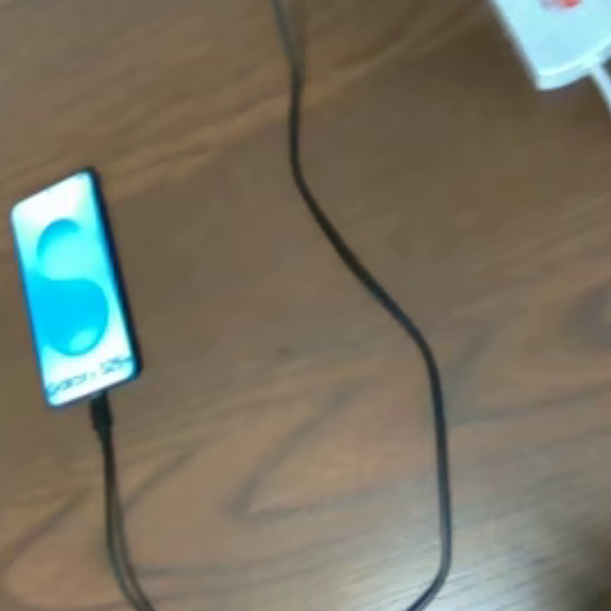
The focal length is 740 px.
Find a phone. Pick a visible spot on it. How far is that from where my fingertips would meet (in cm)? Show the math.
Where the fingertips would meet: pixel (297, 512), depth: about 9.5 cm
Phone: pixel (60, 220), depth: about 53.4 cm
Forward = object depth - fingertip depth = 53.4 - 9.5 = 43.9 cm
Right of the fingertips: about -17.2 cm
Down from the fingertips: about -5.0 cm
Total distance = sqrt(forward^2 + right^2 + down^2) = sqrt(43.9^2 + (-17.2)^2 + (-5.0)^2) = 47.4 cm
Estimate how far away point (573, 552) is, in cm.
39.1
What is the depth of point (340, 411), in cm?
44.8
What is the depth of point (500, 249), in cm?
43.6
